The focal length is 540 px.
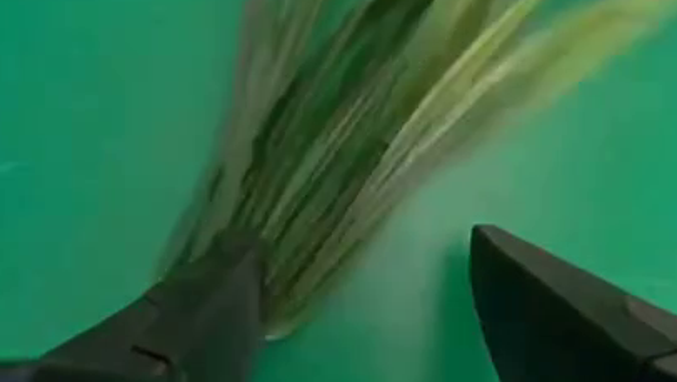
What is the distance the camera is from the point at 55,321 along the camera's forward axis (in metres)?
0.11

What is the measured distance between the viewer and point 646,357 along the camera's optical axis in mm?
62

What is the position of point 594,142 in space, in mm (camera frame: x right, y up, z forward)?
(60, 12, 129)

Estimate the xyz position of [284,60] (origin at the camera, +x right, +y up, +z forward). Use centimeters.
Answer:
(-1.3, 3.0, 12.4)

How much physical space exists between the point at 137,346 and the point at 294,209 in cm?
5.8

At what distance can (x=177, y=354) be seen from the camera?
0.06 m

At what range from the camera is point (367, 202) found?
0.12m

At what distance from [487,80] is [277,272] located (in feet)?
0.21

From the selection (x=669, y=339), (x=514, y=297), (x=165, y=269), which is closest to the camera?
(x=669, y=339)

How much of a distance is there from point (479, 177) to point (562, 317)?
0.05 meters

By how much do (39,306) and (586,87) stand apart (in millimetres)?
135

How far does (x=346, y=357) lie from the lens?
11.3 centimetres

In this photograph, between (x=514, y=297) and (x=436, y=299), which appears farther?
(x=436, y=299)

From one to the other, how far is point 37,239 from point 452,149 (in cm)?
9.5

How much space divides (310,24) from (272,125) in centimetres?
2.7

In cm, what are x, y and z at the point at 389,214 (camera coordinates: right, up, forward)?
(1.1, -0.5, 12.1)

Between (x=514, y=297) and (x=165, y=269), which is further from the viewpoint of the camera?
(x=165, y=269)

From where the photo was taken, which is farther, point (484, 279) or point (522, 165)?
point (522, 165)

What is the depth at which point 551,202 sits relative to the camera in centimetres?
12.5

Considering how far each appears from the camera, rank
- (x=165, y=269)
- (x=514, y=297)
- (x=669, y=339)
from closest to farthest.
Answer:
(x=669, y=339) < (x=514, y=297) < (x=165, y=269)

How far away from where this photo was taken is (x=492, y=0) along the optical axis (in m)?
0.13

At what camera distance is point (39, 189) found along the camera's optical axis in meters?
0.12

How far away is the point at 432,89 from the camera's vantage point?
123mm
